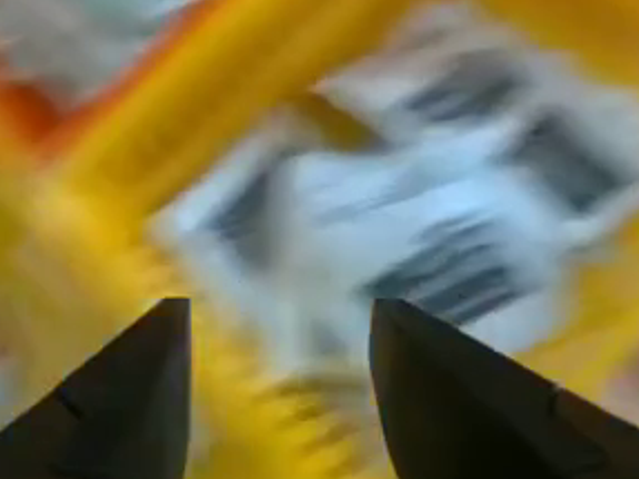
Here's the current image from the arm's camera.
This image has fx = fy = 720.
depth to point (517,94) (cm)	20
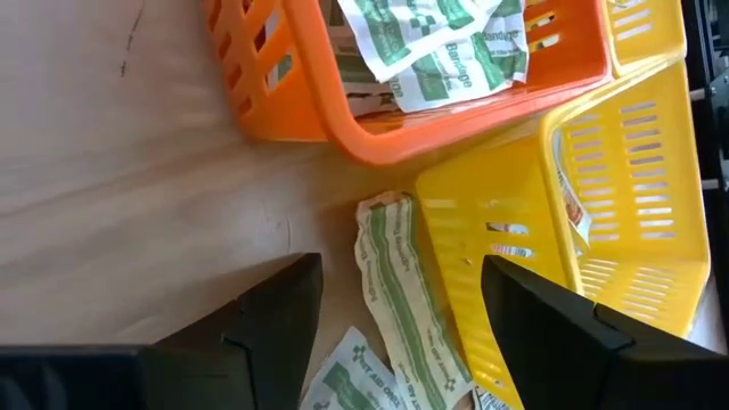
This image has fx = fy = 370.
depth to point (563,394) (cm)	7
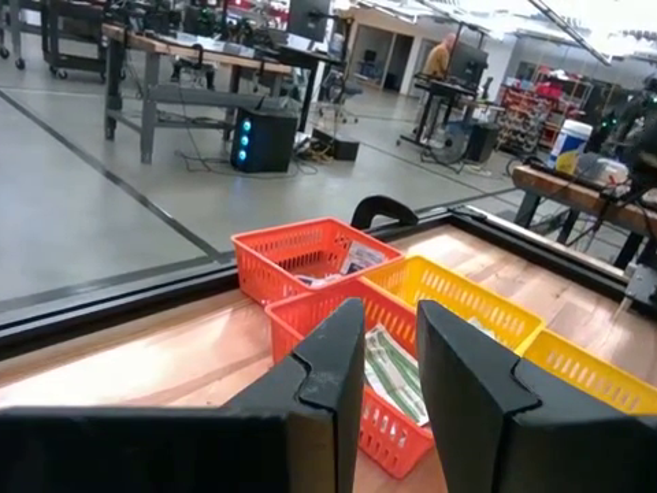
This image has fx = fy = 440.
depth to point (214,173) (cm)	291
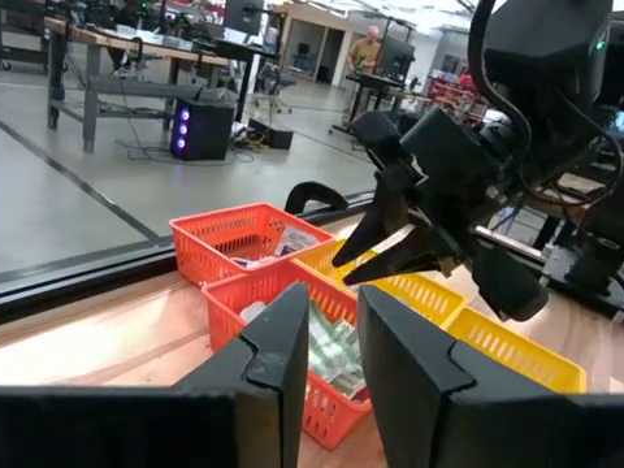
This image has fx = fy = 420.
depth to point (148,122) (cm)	359
